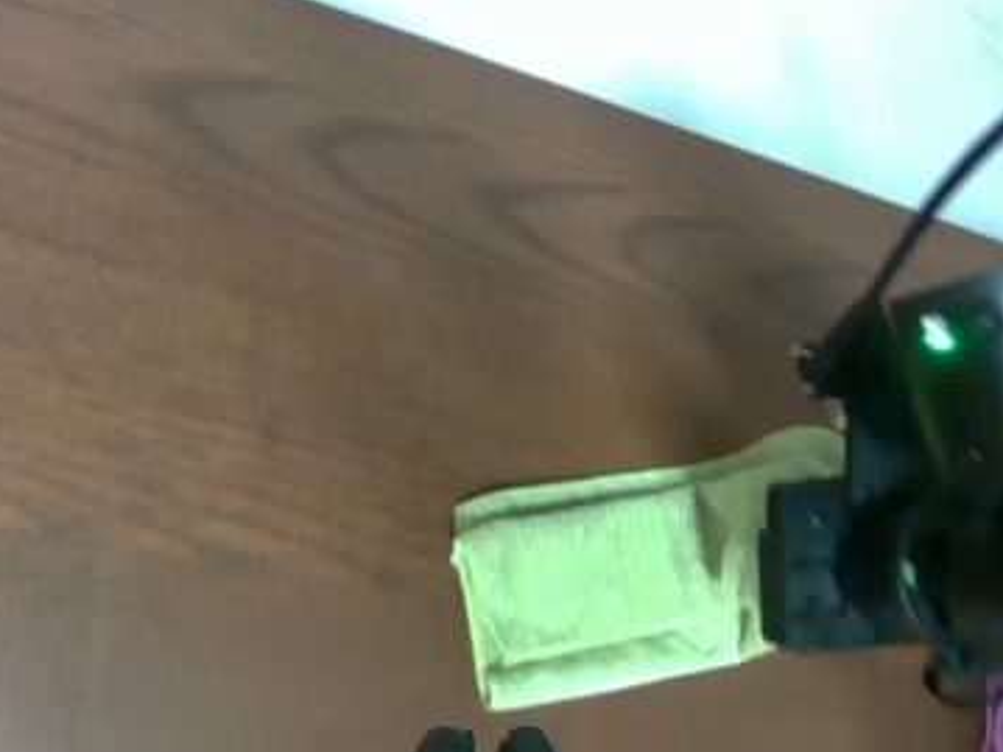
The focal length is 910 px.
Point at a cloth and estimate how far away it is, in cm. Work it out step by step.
Position in the image: (604, 563)
Edges: (641, 472), (684, 675)
Apparent size = sqrt((684 - 641)^2 + (675 - 472)^2) = 208 px
Real size ≈ 11.9 cm
Distance from the camera = focal length * real size / apparent size = 910 * 11.9 / 208 = 52.1 cm
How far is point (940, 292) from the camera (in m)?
0.250
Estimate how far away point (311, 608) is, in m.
0.462
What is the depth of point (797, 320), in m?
0.631
